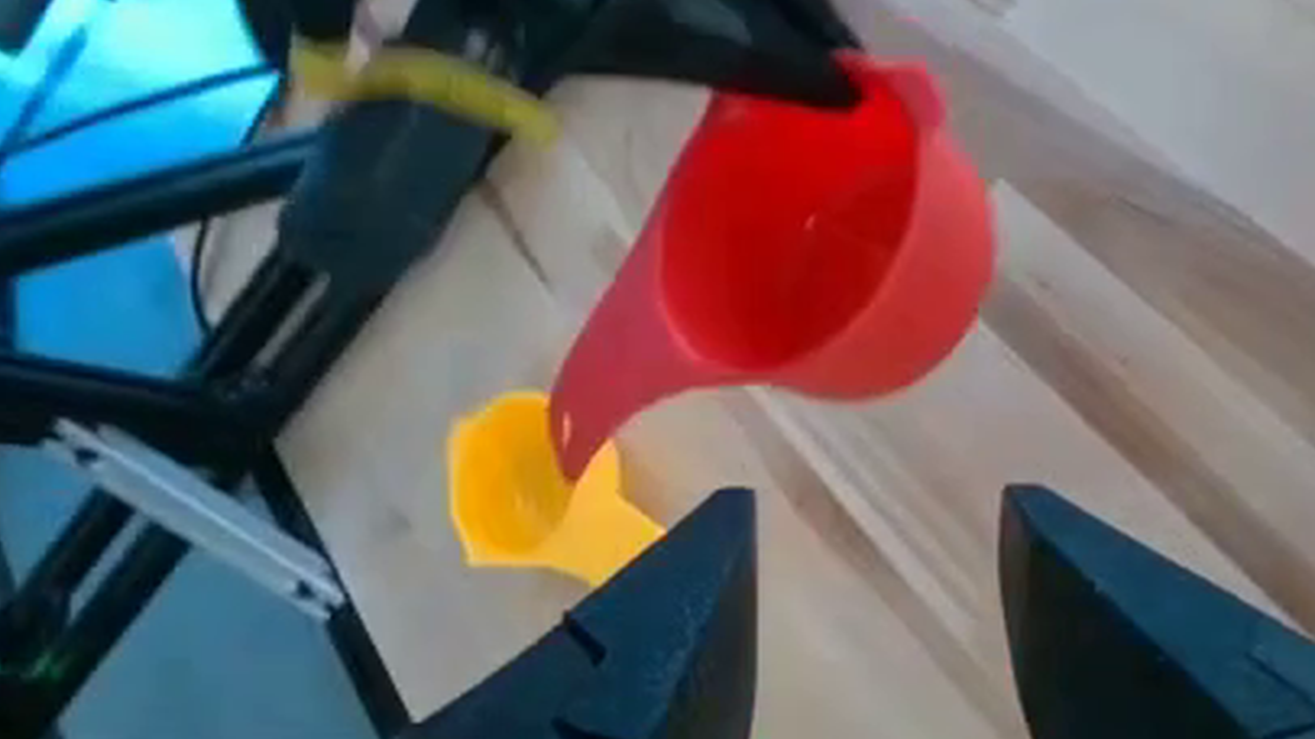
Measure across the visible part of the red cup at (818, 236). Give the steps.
Actual span: about 9.7 cm
Edge pixels: (611, 290), (984, 193)
Span in pixels = sqrt((984 - 611)^2 + (290 - 193)^2) = 385 px
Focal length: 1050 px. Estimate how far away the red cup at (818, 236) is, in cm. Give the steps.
Depth = focal length * actual span / span in pixels = 1050 * 9.7 / 385 = 26.5 cm
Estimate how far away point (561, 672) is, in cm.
6.6
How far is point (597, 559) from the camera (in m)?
0.416
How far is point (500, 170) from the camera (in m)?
0.537
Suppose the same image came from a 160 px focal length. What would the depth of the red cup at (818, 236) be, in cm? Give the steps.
Depth = focal length * actual span / span in pixels = 160 * 9.7 / 385 = 4.0 cm
